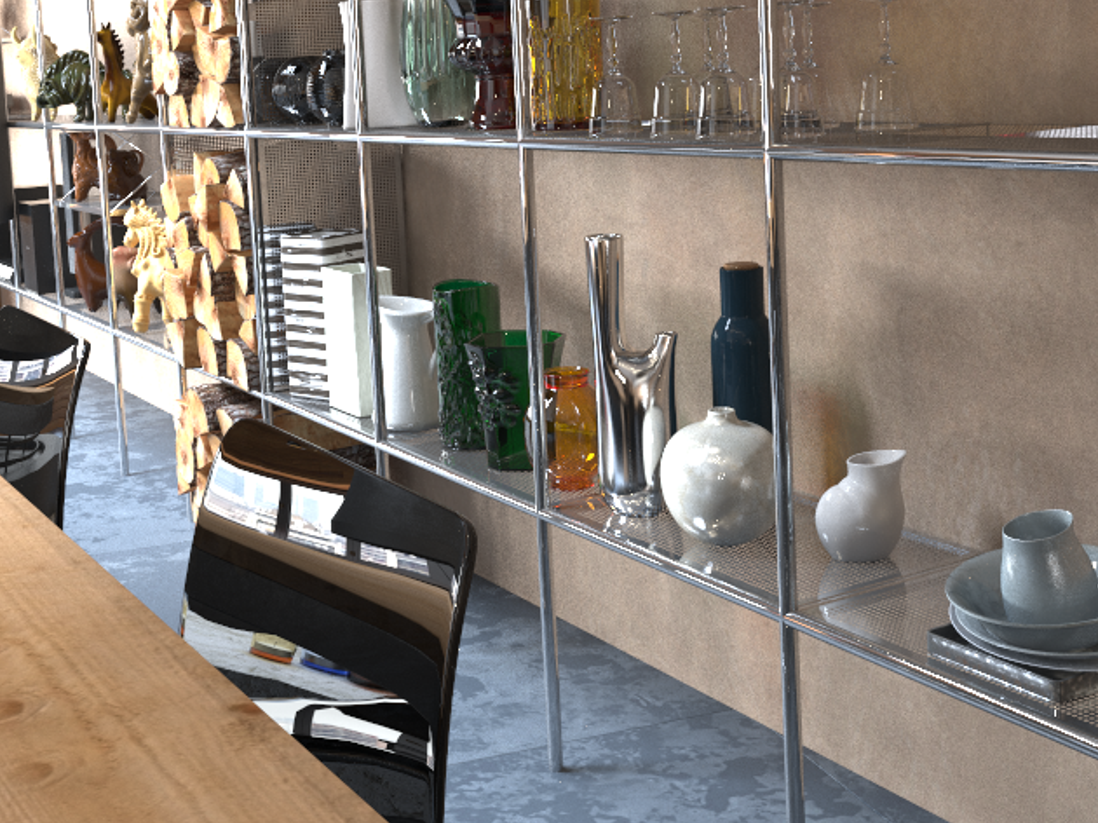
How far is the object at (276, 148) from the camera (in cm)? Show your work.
Opposite edges: (201, 149), (336, 148)
Actual size ≈ 31.5 cm
Size in the image = sqrt((336 - 201)^2 + (149 - 148)^2) = 135 px
Focal length ≈ 1550 px
Distance = focal length * actual size / size in the image = 1550 * 31.5 / 135 = 361.7 cm
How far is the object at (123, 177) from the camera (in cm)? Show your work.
Opposite edges: (117, 148), (117, 201)
Actual size ≈ 15.7 cm
Size in the image = 201 - 148 = 53 px
Distance = focal length * actual size / size in the image = 1550 * 15.7 / 53 = 459.2 cm
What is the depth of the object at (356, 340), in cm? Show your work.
Opposite edges: (357, 263), (362, 418)
Actual size ≈ 31.6 cm
Size in the image = sqrt((362 - 357)^2 + (418 - 263)^2) = 155 px
Distance = focal length * actual size / size in the image = 1550 * 31.6 / 155 = 316.0 cm
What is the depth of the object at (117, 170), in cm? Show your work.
Opposite edges: (71, 167), (142, 167)
Actual size ≈ 21.7 cm
Size in the image = 142 - 71 = 71 px
Distance = focal length * actual size / size in the image = 1550 * 21.7 / 71 = 473.7 cm
